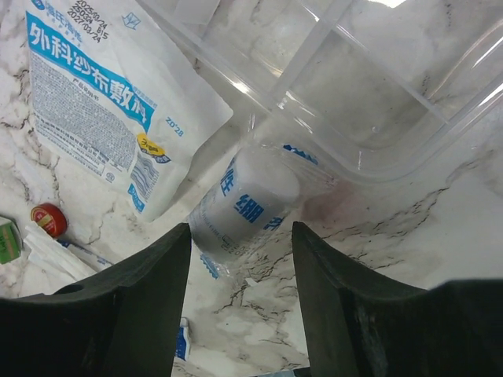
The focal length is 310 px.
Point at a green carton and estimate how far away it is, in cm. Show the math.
Pixel: (9, 233)
Opposite edges: (10, 220), (10, 261)
Apparent size = 261 − 220 = 41 px
True size ≈ 3.4 cm
Distance = focal length × true size ÷ apparent size = 310 × 3.4 ÷ 41 = 25.7 cm
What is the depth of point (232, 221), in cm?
13.0
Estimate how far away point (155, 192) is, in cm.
15.8
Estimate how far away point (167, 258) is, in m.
0.108
